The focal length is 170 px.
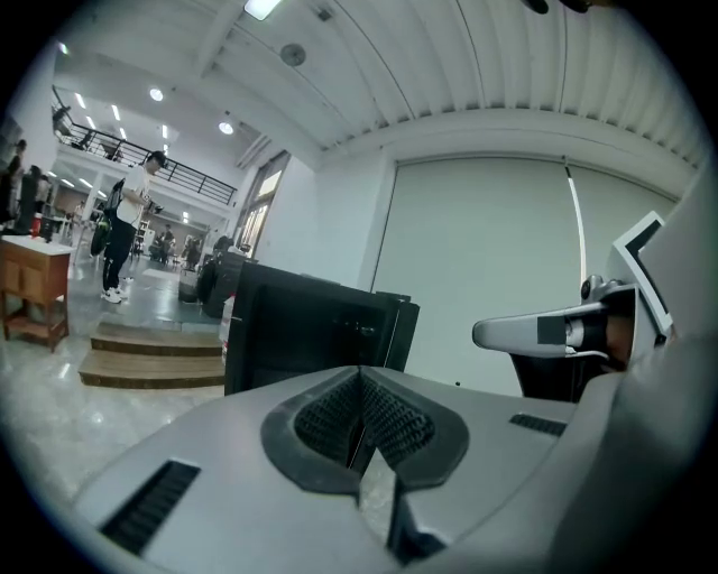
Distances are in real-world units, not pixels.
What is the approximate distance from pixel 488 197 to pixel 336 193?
1.72m

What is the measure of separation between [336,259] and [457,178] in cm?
156.0

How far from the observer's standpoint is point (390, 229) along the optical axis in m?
1.79

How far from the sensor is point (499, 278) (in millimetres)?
1175

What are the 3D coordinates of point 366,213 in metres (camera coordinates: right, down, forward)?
(0.075, -0.734, 1.679)

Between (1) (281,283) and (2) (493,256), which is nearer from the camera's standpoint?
(1) (281,283)

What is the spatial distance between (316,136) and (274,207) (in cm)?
154.0

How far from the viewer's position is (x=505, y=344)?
0.11m

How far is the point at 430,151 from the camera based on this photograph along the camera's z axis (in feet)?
5.25

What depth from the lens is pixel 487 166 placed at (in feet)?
4.28

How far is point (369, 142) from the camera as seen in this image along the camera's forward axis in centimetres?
176.6

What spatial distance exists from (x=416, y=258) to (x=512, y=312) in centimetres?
96.4

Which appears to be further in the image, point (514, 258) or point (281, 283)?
point (514, 258)

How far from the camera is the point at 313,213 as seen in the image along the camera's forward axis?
2.17 metres

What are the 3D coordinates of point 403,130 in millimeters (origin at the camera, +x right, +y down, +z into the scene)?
(508, -1771, 1523)

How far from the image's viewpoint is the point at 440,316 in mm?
1390

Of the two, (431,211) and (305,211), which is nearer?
(431,211)

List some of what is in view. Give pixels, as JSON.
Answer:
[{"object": "fridge", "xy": [303, 336]}]
